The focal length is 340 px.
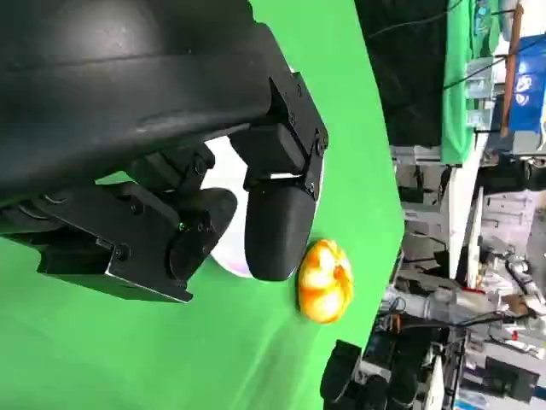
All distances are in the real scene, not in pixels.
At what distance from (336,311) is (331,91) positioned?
283mm

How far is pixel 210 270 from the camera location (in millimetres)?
289

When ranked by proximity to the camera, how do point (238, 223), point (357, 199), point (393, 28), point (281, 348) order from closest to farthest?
point (238, 223)
point (281, 348)
point (357, 199)
point (393, 28)

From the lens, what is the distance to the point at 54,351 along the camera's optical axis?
0.627ft

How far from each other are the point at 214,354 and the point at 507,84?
1.021 meters

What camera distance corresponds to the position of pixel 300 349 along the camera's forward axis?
43.4cm

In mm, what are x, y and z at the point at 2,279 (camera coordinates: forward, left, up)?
(168, 140, -37)

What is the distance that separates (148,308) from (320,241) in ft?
0.772

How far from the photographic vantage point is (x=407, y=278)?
8.752 ft

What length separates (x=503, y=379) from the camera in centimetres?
241.3

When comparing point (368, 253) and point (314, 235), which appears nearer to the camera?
point (314, 235)

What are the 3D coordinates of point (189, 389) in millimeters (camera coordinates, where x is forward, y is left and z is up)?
(279, 74, -154)

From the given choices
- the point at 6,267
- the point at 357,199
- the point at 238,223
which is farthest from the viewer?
the point at 357,199

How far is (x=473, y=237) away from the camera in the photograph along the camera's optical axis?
2398mm

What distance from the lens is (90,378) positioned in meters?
0.210

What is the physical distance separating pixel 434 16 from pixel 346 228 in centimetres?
57.8

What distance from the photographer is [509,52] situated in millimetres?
875

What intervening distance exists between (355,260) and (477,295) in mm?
2266

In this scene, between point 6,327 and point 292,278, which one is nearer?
point 6,327

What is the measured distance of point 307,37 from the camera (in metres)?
0.386

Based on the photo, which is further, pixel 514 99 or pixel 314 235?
pixel 514 99

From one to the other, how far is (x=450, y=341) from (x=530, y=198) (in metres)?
1.670

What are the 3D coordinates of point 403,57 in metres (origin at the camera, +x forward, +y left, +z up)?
(0.854, -0.323, 0.382)
